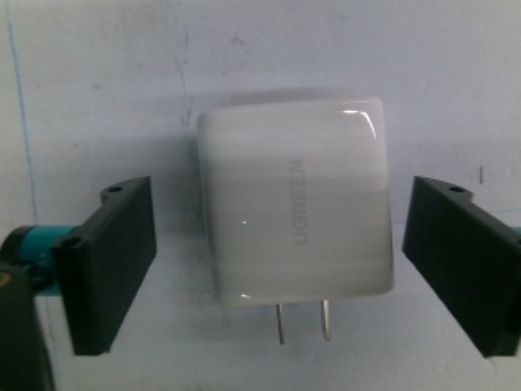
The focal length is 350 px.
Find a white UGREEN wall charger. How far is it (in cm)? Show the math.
Position in the image: (295, 214)
Opposite edges: (288, 103), (302, 300)
Apparent size = √((302 − 288)² + (300 − 103)²) = 197 px
True size ≈ 4.7 cm
Distance from the camera = focal length × true size ÷ apparent size = 350 × 4.7 ÷ 197 = 8.4 cm
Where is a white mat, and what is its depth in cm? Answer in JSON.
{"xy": [26, 98], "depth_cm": 11.1}
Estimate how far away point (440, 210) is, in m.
0.08
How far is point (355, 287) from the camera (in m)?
0.08
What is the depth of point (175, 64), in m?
0.11
